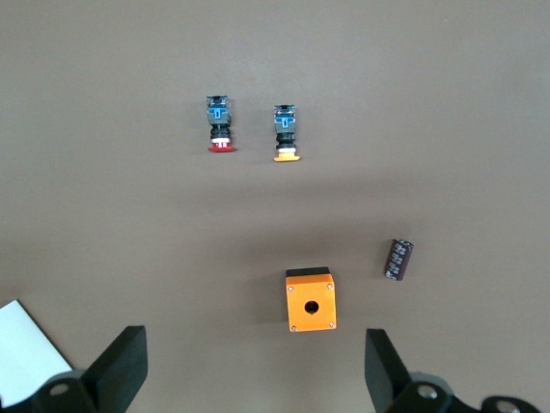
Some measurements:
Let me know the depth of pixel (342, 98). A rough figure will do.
0.56 m
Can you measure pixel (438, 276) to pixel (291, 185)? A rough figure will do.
0.29 m
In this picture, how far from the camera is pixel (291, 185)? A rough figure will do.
0.59 m
